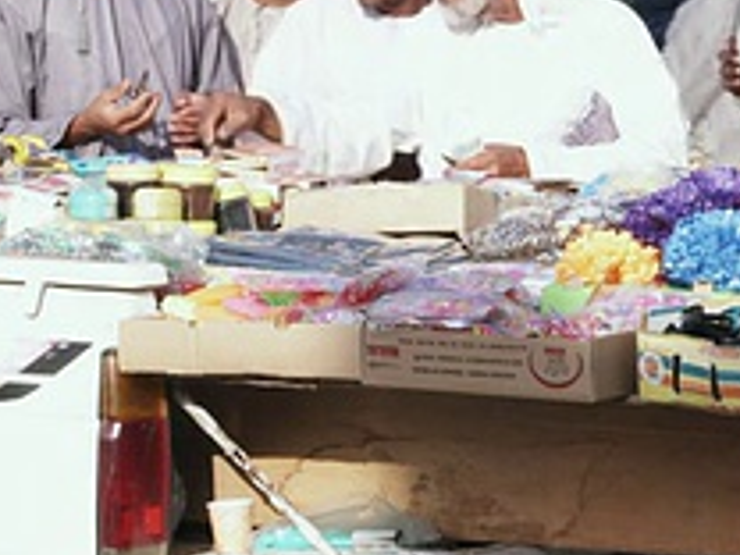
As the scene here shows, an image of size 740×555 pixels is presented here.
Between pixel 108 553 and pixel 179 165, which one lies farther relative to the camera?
pixel 179 165

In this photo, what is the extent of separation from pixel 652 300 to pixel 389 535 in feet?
2.45

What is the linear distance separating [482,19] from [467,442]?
2082 mm

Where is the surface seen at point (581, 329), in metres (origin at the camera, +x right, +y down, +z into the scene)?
(0.34, 0.08, 5.30)

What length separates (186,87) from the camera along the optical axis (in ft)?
27.4

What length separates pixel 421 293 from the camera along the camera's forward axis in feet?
18.4

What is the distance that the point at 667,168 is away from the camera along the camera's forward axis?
6911 mm

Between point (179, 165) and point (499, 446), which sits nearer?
point (499, 446)

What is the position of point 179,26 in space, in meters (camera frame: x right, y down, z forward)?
(-0.48, -0.63, 8.27)

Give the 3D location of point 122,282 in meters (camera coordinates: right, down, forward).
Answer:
(-0.43, 0.01, 5.75)

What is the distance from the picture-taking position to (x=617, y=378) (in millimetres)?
5220

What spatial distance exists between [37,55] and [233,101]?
556mm

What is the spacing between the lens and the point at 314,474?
5.95 metres

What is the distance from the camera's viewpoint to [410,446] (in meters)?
5.86

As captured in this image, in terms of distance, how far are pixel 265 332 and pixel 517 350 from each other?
529 millimetres

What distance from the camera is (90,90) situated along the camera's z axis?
8.19m

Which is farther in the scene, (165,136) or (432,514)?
(165,136)

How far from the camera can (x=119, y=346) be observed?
572 cm

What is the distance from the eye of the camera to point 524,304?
5491 millimetres

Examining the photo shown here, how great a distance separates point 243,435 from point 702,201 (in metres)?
0.96

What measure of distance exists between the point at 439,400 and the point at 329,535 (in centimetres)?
33
